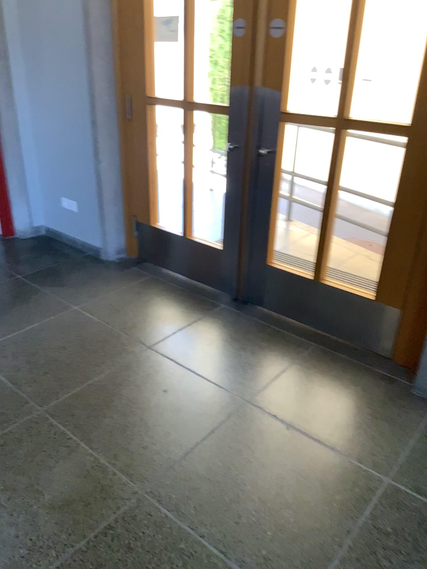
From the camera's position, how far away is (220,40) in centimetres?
266

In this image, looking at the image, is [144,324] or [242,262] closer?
[144,324]

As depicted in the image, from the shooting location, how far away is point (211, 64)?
109 inches

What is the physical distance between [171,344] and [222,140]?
4.15 ft

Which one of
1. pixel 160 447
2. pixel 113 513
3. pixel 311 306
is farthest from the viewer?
pixel 311 306

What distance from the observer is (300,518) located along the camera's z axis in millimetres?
1716

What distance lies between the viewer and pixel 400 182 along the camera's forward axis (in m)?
2.28

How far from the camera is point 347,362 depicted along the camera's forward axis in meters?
2.60

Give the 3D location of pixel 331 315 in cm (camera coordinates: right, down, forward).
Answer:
(70, 22, 279)

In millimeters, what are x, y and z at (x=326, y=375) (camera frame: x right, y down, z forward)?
(599, 511, 2488)

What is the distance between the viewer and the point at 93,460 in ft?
6.34

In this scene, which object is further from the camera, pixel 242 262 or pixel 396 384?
pixel 242 262

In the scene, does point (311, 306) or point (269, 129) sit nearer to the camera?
point (269, 129)

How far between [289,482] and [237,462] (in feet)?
0.72

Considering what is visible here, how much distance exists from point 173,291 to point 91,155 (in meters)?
1.15

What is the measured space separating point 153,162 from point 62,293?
43.5 inches

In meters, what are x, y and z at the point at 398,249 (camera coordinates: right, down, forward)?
(0.93, -0.15, 2.39)

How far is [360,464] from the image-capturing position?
6.38 ft

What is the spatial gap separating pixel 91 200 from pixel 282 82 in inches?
68.4

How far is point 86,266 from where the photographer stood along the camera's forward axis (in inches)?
144

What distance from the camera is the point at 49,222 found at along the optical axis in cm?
414

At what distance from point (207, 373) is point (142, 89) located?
1962mm

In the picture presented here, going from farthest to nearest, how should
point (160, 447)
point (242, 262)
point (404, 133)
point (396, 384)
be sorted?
1. point (242, 262)
2. point (396, 384)
3. point (404, 133)
4. point (160, 447)
